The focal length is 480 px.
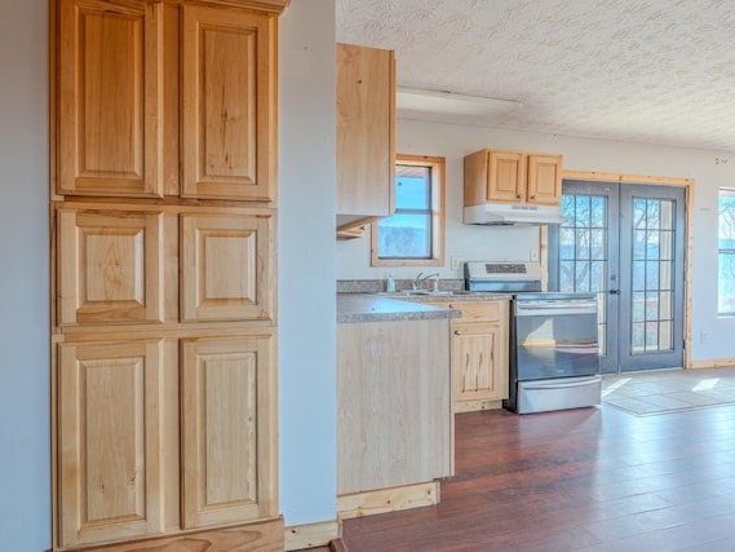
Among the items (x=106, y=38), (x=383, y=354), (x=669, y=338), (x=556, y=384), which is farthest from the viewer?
(x=669, y=338)

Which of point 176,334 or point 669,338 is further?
point 669,338

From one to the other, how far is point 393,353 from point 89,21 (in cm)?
171

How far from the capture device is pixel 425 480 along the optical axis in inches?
89.4

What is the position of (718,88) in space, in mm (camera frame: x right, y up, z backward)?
(2572, 1373, -3589)

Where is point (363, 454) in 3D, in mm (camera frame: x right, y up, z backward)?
(-19, -794, -2131)

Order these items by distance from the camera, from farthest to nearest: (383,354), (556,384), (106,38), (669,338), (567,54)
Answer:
(669,338)
(556,384)
(567,54)
(383,354)
(106,38)

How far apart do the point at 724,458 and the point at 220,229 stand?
10.3 feet

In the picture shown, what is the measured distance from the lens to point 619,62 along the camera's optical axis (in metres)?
3.12

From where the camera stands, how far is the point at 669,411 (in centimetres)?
380

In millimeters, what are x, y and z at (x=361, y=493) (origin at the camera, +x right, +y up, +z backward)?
(-30, -975, -2149)

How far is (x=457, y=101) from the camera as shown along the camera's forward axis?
372cm

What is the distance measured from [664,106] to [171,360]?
421cm

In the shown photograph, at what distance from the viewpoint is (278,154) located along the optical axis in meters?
1.82

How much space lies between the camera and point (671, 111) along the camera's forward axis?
4.11m

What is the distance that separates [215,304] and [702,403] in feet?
13.5

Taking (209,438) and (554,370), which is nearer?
(209,438)

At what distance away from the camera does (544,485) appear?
99.1 inches

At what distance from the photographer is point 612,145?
16.6ft

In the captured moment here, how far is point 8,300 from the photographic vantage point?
5.12 ft

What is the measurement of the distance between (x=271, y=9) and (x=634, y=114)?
143 inches

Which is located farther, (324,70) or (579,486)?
(579,486)

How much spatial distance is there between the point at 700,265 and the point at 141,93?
19.6ft
